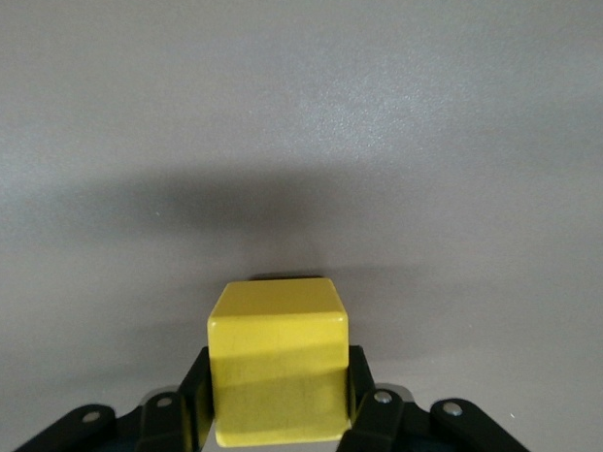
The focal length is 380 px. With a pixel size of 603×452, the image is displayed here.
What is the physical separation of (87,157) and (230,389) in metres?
0.121

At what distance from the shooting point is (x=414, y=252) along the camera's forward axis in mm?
179

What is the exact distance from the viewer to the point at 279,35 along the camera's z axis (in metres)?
0.162

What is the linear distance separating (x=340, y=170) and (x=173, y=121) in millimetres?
78

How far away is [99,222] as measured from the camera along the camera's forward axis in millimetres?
177

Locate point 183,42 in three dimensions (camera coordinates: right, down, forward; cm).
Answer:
(-5.1, -8.0, 16.3)

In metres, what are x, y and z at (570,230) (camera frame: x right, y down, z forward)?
(0.129, 0.002, 0.177)

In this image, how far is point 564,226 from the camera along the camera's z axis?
6.96 inches

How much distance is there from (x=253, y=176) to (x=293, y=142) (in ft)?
0.078

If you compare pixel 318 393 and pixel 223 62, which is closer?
pixel 318 393

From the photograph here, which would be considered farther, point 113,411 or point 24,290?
point 24,290

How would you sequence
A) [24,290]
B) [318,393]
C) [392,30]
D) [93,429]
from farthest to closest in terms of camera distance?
[24,290] > [392,30] > [318,393] > [93,429]

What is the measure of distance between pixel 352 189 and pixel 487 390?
127 mm

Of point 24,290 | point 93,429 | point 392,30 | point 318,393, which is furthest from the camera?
point 24,290

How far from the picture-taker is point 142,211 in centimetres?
17.6

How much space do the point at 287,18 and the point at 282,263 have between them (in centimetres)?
10.9

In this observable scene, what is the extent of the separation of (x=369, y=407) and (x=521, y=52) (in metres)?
0.160

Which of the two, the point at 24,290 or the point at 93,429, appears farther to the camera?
the point at 24,290

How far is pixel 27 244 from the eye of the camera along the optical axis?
179mm

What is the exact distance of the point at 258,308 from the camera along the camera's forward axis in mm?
140

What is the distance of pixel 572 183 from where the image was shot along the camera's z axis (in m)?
0.173

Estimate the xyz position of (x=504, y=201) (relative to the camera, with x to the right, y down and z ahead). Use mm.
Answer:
(96, -12, 175)

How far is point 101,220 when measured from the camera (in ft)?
0.581
